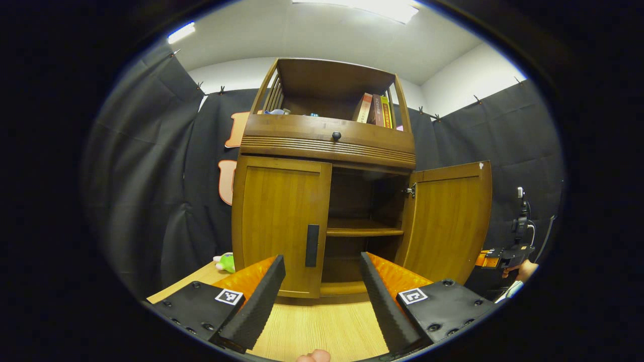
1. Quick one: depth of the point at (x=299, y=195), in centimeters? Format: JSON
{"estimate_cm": 44.8}
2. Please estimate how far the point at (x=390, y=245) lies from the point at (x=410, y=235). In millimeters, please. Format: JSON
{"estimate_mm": 154}
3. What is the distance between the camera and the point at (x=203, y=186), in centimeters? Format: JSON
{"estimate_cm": 89.7}
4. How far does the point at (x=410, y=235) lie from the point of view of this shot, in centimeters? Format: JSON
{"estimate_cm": 42.4}
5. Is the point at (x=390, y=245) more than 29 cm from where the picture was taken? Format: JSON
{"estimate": true}
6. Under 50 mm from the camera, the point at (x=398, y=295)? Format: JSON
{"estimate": false}
